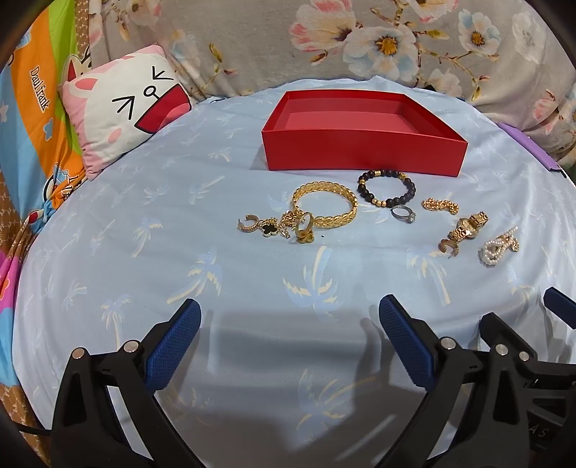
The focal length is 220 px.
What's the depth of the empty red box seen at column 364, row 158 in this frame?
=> 221 millimetres
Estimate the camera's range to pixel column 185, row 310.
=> 95 millimetres
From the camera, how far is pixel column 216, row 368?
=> 110 millimetres
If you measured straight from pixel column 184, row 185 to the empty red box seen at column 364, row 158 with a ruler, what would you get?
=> 215 millimetres
